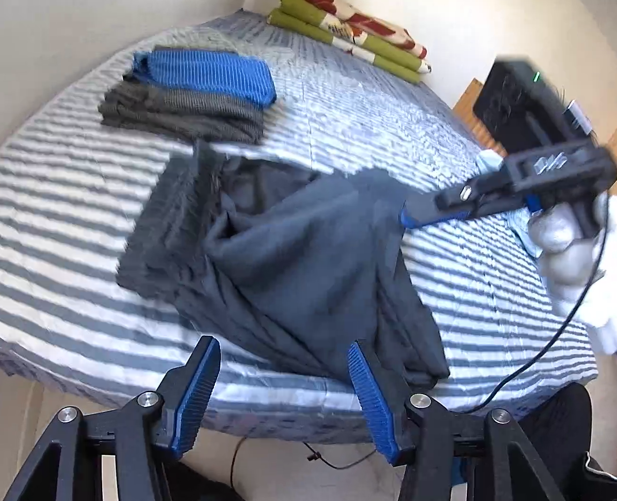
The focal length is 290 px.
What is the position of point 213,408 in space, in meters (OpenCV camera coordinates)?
(-0.061, 0.104, 0.161)

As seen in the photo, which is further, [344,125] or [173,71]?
[344,125]

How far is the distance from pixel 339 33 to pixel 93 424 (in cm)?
161.2

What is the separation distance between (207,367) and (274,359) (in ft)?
0.310

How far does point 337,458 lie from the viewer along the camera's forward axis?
0.594 meters

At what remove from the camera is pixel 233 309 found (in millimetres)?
171

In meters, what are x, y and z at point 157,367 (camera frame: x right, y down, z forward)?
(-0.095, 0.074, 0.155)

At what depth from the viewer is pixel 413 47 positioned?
119.4 centimetres

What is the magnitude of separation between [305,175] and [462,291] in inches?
10.18

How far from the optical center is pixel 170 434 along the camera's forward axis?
5.8 cm

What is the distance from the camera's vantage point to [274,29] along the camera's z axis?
3.554 feet

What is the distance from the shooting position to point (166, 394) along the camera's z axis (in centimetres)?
7.0

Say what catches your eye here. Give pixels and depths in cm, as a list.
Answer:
- folded blanket (349, 30): 113.8 cm
- bed (48, 209): 18.9 cm

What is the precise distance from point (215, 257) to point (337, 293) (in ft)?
0.277

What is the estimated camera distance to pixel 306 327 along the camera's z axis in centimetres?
18.3

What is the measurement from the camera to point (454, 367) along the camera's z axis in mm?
267

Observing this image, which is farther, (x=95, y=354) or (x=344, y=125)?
(x=344, y=125)

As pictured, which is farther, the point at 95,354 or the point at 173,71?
the point at 173,71
